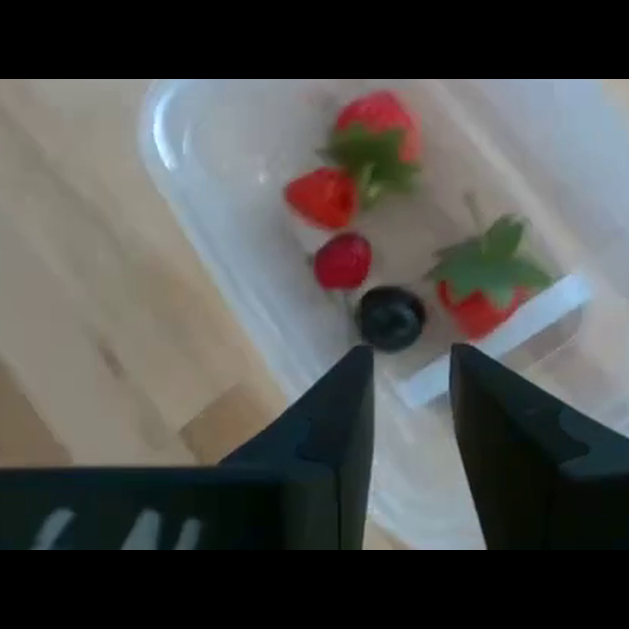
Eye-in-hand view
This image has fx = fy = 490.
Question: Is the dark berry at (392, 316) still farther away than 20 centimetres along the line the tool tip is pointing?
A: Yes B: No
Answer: B

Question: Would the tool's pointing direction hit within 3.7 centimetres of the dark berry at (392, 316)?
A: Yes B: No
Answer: A

